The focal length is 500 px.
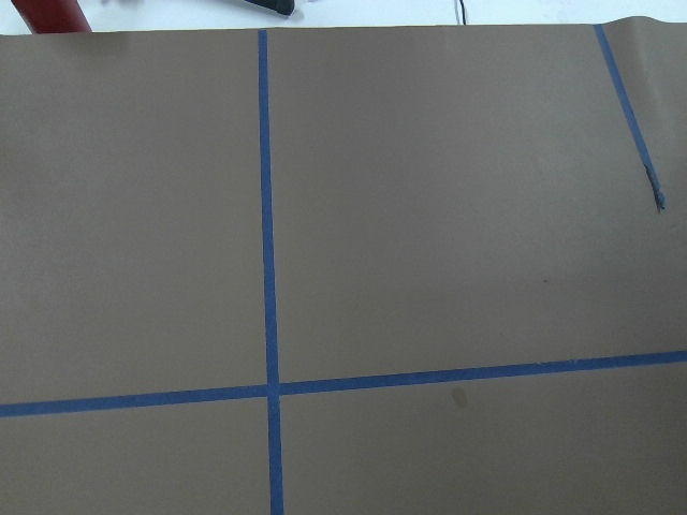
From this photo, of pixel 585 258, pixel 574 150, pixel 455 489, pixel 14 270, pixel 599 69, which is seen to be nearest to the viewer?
pixel 455 489

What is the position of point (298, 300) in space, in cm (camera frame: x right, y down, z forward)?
(-4.1, 3.7, 45.3)

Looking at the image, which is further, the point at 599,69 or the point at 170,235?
the point at 599,69

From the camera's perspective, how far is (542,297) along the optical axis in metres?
0.47

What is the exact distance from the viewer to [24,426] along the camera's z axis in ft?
1.31

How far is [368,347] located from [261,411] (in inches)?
4.18

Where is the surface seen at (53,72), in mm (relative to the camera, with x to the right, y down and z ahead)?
(-308, -199, 526)

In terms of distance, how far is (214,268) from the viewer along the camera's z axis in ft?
1.50

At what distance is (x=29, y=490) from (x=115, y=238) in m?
0.22

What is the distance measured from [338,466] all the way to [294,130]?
326 millimetres

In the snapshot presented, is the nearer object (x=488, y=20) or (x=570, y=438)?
(x=570, y=438)

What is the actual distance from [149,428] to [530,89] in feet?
1.68

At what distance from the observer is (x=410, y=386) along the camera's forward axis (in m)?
0.43

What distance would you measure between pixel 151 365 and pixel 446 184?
0.33 m

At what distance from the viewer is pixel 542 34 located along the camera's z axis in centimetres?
58.4

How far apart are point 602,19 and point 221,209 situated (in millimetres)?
624

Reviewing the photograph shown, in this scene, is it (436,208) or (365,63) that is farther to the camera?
(365,63)

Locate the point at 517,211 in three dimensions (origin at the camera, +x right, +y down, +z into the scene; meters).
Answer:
(0.173, -0.048, 0.498)

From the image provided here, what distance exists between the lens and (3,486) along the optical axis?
0.39 meters

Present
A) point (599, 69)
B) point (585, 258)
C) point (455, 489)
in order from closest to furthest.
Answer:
point (455, 489), point (585, 258), point (599, 69)

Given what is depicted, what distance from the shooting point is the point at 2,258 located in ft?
1.48

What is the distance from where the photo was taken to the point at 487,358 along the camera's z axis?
44.3 cm

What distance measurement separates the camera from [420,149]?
0.52 metres
